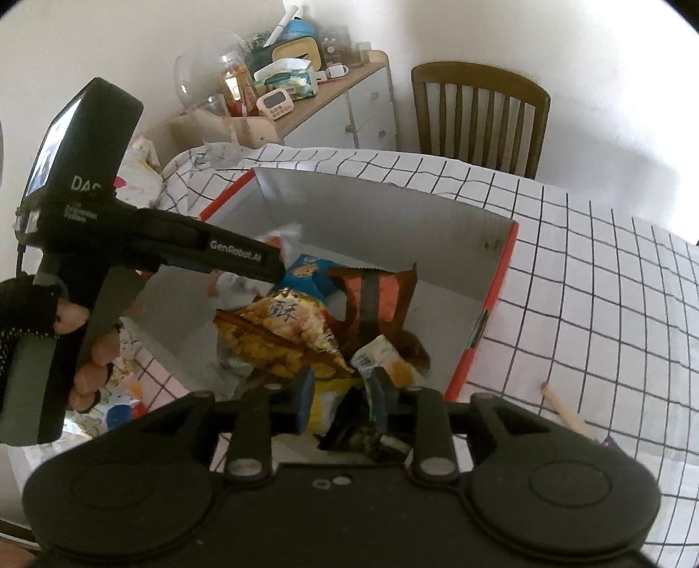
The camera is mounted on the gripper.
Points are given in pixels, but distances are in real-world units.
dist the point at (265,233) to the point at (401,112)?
They're about 874 millimetres apart.
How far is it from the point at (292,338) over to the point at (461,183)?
roughly 328 millimetres
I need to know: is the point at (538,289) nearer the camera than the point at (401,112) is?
yep
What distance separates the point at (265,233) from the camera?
It's 381 millimetres away.
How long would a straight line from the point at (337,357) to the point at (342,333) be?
roughly 27 millimetres
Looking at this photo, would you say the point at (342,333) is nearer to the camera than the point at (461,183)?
yep
